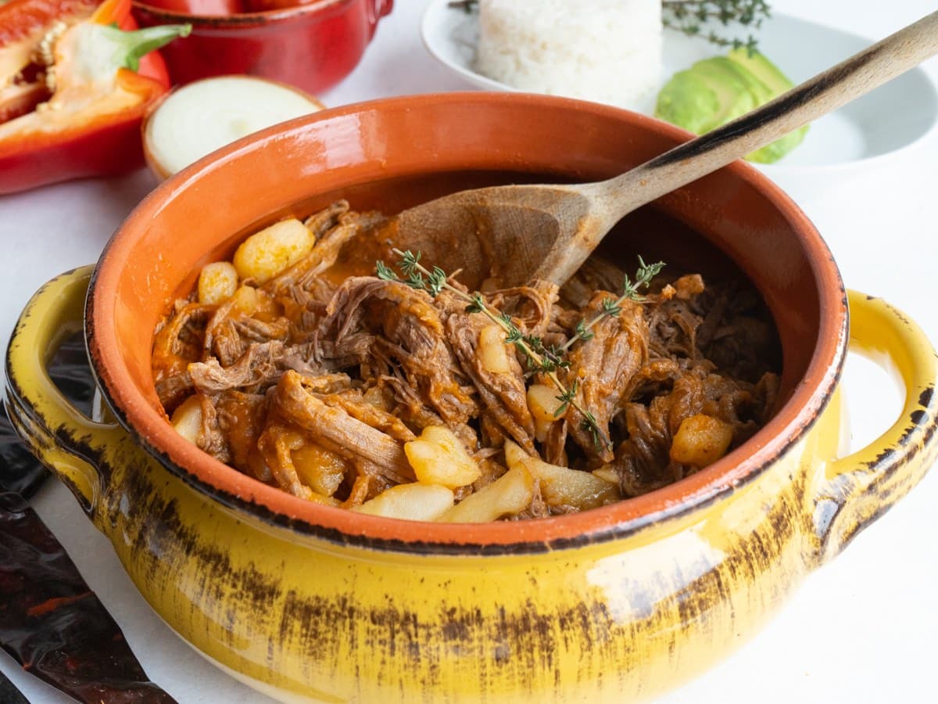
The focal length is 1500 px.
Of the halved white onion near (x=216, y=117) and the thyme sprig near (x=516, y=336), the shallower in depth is the thyme sprig.
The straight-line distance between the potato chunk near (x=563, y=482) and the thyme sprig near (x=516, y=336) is 4.1 centimeters.
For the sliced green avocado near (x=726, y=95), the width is 6.3 centimeters.
